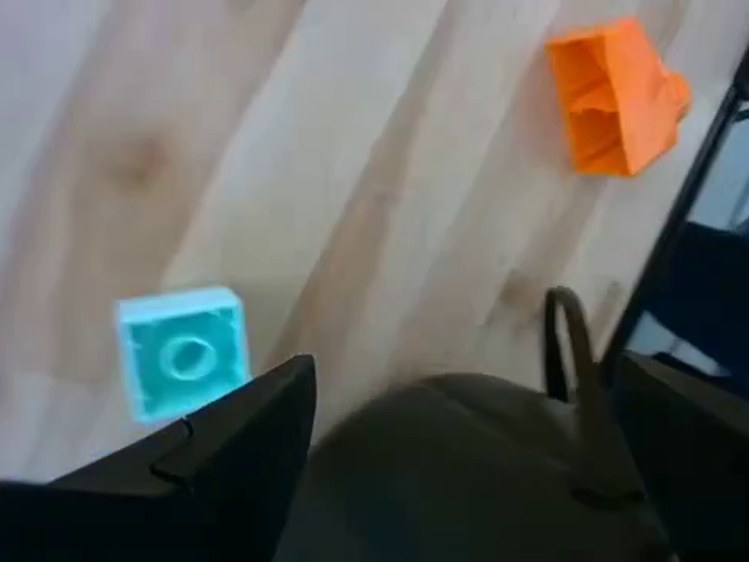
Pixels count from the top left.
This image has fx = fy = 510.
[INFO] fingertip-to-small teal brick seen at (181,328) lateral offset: Left by 8.0 cm
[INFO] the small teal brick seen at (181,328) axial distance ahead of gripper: 3.5 cm
